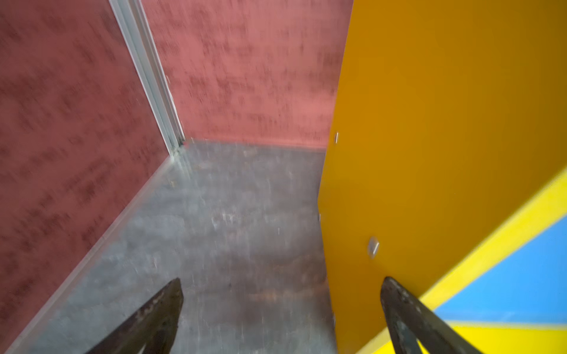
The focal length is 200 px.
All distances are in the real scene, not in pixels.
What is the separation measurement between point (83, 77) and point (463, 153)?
43.5 cm

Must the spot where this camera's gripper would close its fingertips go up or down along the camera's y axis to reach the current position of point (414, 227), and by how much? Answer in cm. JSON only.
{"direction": "up", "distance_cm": 2.9}

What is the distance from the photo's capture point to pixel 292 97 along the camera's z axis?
16.61 inches

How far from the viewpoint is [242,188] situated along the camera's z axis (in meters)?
0.369

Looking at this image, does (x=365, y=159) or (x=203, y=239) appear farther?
(x=203, y=239)

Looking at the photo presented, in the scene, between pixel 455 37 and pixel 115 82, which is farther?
pixel 115 82

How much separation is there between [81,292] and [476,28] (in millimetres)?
389

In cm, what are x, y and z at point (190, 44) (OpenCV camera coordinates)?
(-17.4, -23.5, 38.2)

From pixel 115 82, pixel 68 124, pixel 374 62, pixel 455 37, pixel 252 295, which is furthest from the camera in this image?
pixel 115 82

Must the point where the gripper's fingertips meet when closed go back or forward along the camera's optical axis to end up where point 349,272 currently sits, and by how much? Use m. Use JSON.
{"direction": "forward", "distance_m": 0.078}

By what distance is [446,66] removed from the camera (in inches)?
3.00

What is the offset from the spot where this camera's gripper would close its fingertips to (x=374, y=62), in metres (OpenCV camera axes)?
(0.065, -0.124, 0.043)

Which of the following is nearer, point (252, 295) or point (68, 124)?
point (252, 295)

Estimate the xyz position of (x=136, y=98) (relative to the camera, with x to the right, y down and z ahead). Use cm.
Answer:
(-27.8, -13.8, 38.1)

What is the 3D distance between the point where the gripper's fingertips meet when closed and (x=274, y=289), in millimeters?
169

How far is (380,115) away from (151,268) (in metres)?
0.307

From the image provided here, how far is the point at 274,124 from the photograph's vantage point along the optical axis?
0.467 m

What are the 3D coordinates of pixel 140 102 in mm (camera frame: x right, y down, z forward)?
(-277, -134, 390)

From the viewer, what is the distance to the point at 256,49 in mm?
374

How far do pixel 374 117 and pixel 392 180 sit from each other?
1.88 inches

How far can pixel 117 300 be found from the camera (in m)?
0.231

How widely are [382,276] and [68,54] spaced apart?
433 millimetres

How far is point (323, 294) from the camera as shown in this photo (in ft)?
0.789

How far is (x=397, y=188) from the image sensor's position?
0.345ft

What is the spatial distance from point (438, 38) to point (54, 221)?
1.415ft

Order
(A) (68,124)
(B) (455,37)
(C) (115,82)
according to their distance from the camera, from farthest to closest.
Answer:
(C) (115,82) → (A) (68,124) → (B) (455,37)

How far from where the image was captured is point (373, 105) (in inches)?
5.38
